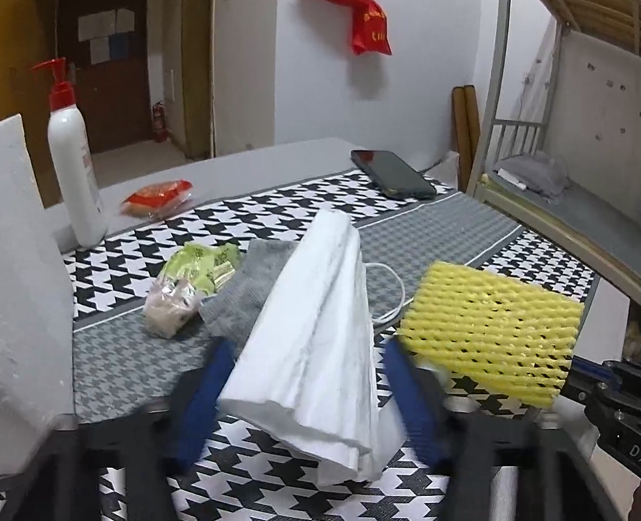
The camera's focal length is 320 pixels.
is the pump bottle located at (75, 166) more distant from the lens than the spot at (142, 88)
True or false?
false
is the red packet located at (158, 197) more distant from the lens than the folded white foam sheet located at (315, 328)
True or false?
true
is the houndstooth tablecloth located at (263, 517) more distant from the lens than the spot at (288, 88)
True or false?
false
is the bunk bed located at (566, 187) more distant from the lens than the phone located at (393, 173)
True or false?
true
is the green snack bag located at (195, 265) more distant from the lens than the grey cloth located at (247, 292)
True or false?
true
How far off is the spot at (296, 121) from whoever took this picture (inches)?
around 53.2in
